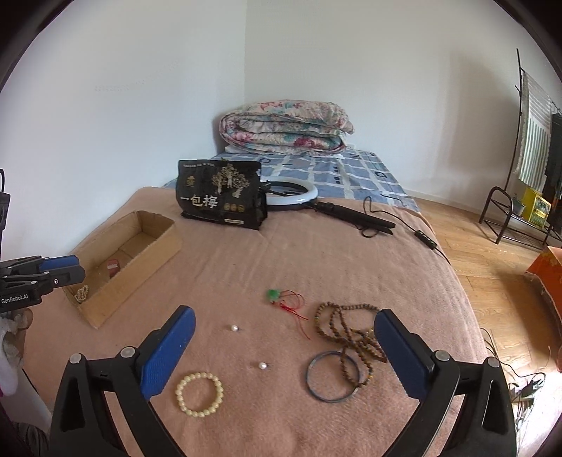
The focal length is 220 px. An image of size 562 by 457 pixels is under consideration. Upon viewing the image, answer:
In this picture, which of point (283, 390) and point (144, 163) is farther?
point (144, 163)

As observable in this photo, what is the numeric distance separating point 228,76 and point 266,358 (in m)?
1.544

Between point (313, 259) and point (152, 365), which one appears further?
point (313, 259)

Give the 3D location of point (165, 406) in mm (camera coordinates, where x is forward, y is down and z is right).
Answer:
(177, 196, -140)

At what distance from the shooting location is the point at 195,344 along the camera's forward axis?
0.256 metres

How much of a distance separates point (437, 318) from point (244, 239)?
411 mm

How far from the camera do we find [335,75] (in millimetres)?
1185

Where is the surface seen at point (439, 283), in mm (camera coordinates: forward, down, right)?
(346, 78, 317)

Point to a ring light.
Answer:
(298,195)

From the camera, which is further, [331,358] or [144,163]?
[144,163]

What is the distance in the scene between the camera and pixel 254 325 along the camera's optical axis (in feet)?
0.946

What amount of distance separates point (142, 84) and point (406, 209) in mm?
1043

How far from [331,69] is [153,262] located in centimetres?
163.9

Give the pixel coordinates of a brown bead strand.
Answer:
[345, 329]

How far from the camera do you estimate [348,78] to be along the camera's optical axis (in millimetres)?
1178

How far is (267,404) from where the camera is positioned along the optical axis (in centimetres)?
19.7

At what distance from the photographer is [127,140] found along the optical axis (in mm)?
553

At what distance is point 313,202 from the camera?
0.581 meters

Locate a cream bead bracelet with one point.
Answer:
(200,395)

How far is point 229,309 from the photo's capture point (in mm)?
309

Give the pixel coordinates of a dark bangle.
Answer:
(332, 376)
